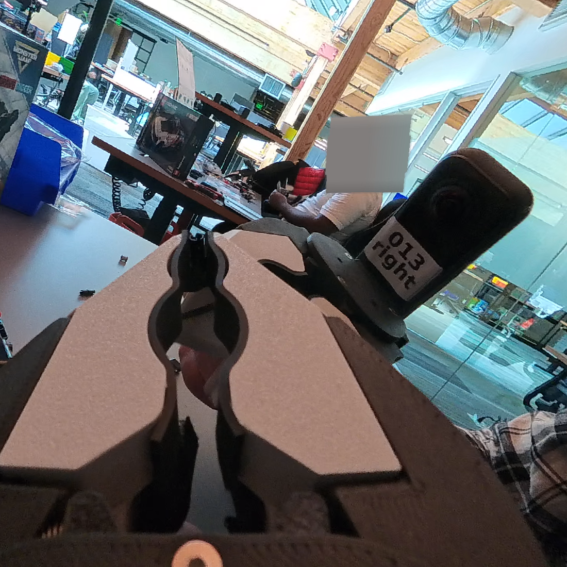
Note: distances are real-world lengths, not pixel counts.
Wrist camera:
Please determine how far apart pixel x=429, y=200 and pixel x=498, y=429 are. About 310 millimeters.
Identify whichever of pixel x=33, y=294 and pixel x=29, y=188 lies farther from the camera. Pixel x=29, y=188.
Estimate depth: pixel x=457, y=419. About 3123 millimeters.
